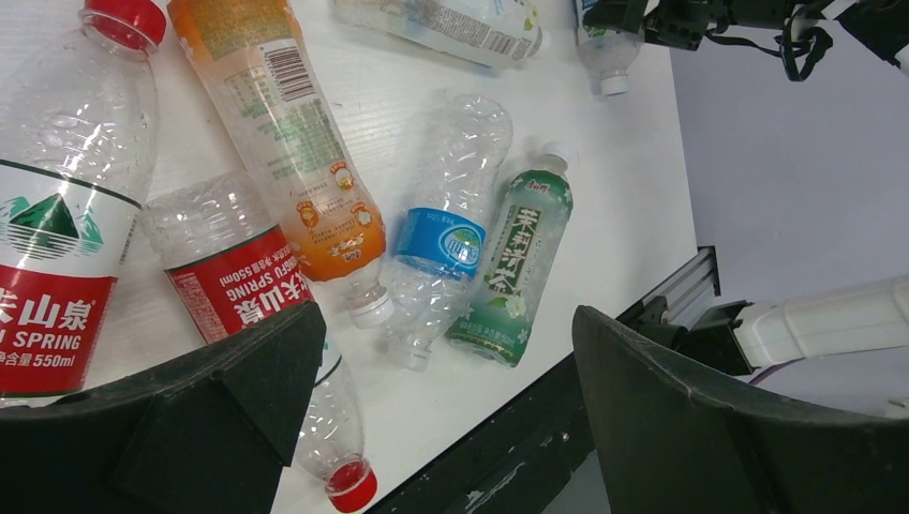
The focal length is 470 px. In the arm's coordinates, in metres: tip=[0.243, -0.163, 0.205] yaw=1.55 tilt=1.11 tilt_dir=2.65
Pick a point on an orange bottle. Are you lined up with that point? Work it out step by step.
Orange bottle: pixel (291, 139)
Going straight down, the gripper lands at: (247, 295)
Offset right in the image: about 0.003 m
Offset up in the image: about 0.091 m
Image right, in the arm's axes = (cos(yaw), sin(yaw)) = (cos(1.55), sin(1.55)) = (0.021, 1.000)
Image up, in the arm's axes = (-sin(yaw), cos(yaw)) = (-1.000, 0.021)
Move = offset right * image right + offset up * image up = 0.003 * (0.021, 1.000) + 0.091 * (-1.000, 0.021) = (-0.091, 0.005) m
Target = tip + move = (0.243, -0.163) + (-0.091, 0.005) = (0.152, -0.158) m
Distance to move = sqrt((-0.091)^2 + 0.005^2) = 0.091 m
Lined up (within 0.02 m)? 0.091 >= 0.02, so no
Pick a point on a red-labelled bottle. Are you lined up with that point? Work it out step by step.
Red-labelled bottle: pixel (229, 284)
Going straight down, the gripper lands at: (247, 295)
Offset right in the image: about -0.027 m
Offset up in the image: about 0.008 m
Image right, in the arm's axes = (cos(yaw), sin(yaw)) = (cos(1.55), sin(1.55)) = (0.021, 1.000)
Image up, in the arm's axes = (-sin(yaw), cos(yaw)) = (-1.000, 0.021)
Move = offset right * image right + offset up * image up = -0.027 * (0.021, 1.000) + 0.008 * (-1.000, 0.021) = (-0.009, -0.027) m
Target = tip + move = (0.243, -0.163) + (-0.009, -0.027) = (0.234, -0.190) m
Distance to move = sqrt((-0.009)^2 + (-0.027)^2) = 0.028 m
Lined up (within 0.02 m)? 0.028 >= 0.02, so no
